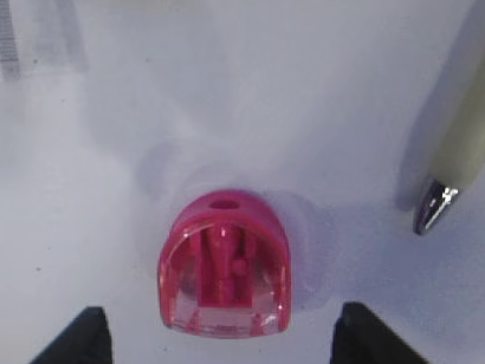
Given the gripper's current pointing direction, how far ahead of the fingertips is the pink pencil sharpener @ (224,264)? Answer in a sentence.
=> Along the tool axis, the pink pencil sharpener @ (224,264) sits beyond the tool tip by 3.4 cm.
